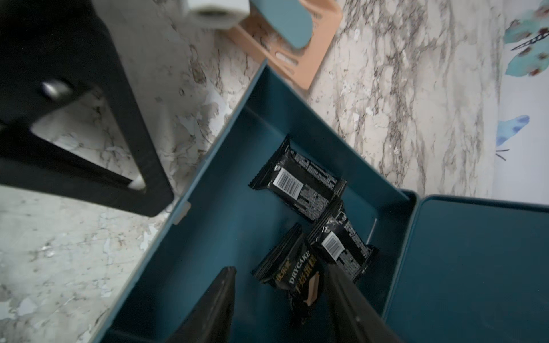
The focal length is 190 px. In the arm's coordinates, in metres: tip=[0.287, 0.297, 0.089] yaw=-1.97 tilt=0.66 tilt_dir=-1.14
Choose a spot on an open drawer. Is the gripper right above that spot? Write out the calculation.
Open drawer: pixel (214, 237)
Spot straight below the gripper: (235, 235)
Gap right in the image: about -0.017 m
Gap up in the image: about 0.000 m
Image right, in the arm's axes = (cos(yaw), sin(yaw)) = (cos(-1.97), sin(-1.97)) = (-0.389, -0.921)
Image up, in the arm's axes = (-sin(yaw), cos(yaw)) = (0.921, -0.389)
Move = gap right * image right + gap up * image up = -0.017 * (-0.389, -0.921) + 0.000 * (0.921, -0.389) = (0.007, 0.016) m
Target = tip + move = (0.287, 0.297) + (0.007, 0.016) = (0.294, 0.313) m
Length of the move = sqrt(0.007^2 + 0.016^2) = 0.017 m
Lined up (within 0.02 m)? 0.017 < 0.02, so yes
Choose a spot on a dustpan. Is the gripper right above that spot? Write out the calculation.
Dustpan: pixel (323, 35)
Spot straight below the gripper: (235, 235)
Gap right in the image: about 0.074 m
Gap up in the image: about 0.168 m
Image right, in the arm's axes = (cos(yaw), sin(yaw)) = (cos(-1.97), sin(-1.97)) = (-0.389, -0.921)
Image up, in the arm's axes = (-sin(yaw), cos(yaw)) = (0.921, -0.389)
Move = gap right * image right + gap up * image up = 0.074 * (-0.389, -0.921) + 0.168 * (0.921, -0.389) = (0.126, -0.134) m
Target = tip + move = (0.287, 0.297) + (0.126, -0.134) = (0.413, 0.163) m
Length of the move = sqrt(0.126^2 + (-0.134)^2) = 0.184 m
Lined up (within 0.02 m)? 0.184 >= 0.02, so no
